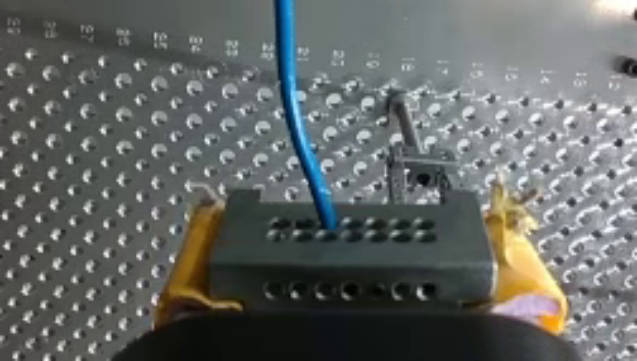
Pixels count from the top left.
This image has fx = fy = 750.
Quick one: depth of the surface at x=428, y=142?
[a] 12.7 cm
[b] 29.5 cm
[c] 19.4 cm
[d] 44.9 cm
d
What's the camera depth reading for the surface at x=294, y=268?
[a] 7.5 cm
[b] 11.3 cm
[c] 25.5 cm
[d] 16.9 cm
b
Could you estimate how far the surface at x=102, y=112 is from the camera?
[a] 163.0 cm
[b] 23.1 cm
[c] 44.3 cm
[d] 84.9 cm
c
How far is the surface at x=294, y=268 to the surface at x=34, y=306?
[a] 69.1 cm
[b] 42.1 cm
b
What distance is the surface at x=34, y=306 from the camera at?
[a] 230.2 cm
[b] 48.9 cm
[c] 106.1 cm
[d] 499.4 cm
b
How far does the camera sit from the surface at x=29, y=347?
[a] 91.3 cm
[b] 50.2 cm
b
How far from the camera would you say the surface at x=142, y=157 is?
[a] 13.3 cm
[b] 83.4 cm
[c] 45.2 cm
[d] 24.5 cm
c
